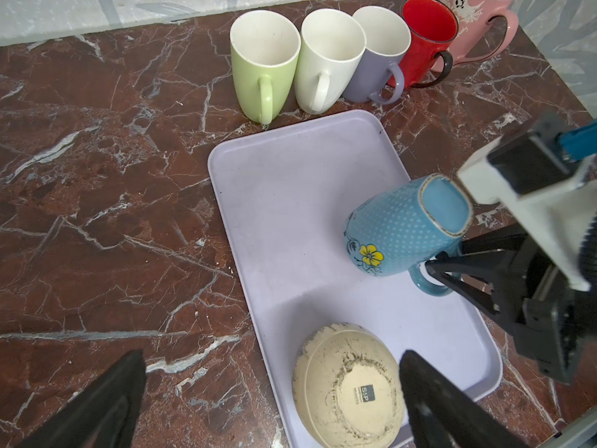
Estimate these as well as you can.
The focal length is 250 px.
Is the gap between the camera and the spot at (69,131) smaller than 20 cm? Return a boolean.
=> False
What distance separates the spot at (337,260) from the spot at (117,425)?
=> 278 mm
